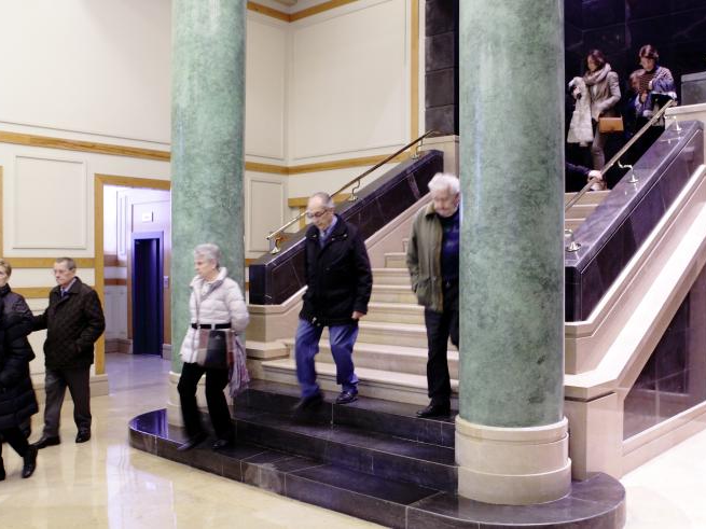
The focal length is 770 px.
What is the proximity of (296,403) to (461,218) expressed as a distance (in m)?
2.28

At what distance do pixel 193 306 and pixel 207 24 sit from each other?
2347 millimetres

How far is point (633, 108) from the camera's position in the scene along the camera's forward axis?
27.6 ft

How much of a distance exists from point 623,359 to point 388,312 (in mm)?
2591

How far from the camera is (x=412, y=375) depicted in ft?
19.6

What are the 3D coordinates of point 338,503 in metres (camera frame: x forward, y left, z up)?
(4.62, 0.08, -1.43)

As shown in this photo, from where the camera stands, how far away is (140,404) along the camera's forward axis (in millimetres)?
8149

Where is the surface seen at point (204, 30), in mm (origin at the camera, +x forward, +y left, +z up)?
(6246, 1177, 1864)

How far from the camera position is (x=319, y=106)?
11000 mm

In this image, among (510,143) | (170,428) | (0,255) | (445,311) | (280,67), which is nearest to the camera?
(510,143)

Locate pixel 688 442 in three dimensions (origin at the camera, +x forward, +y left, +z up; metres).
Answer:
(6.02, -2.71, -1.44)

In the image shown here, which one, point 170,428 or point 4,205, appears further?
point 4,205

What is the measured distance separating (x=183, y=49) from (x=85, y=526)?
3.69 m

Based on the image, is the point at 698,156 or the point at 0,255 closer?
the point at 698,156

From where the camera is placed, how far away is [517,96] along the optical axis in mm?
4134

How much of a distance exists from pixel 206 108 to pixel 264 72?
4.99 meters

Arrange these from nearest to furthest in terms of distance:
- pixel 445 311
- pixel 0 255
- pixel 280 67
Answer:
pixel 445 311
pixel 0 255
pixel 280 67

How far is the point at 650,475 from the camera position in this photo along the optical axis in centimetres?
515

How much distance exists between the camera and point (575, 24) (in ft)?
35.4

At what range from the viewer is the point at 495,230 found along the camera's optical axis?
165 inches

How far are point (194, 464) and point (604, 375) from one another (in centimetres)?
300

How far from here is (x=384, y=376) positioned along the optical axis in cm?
590

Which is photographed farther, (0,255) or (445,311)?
(0,255)
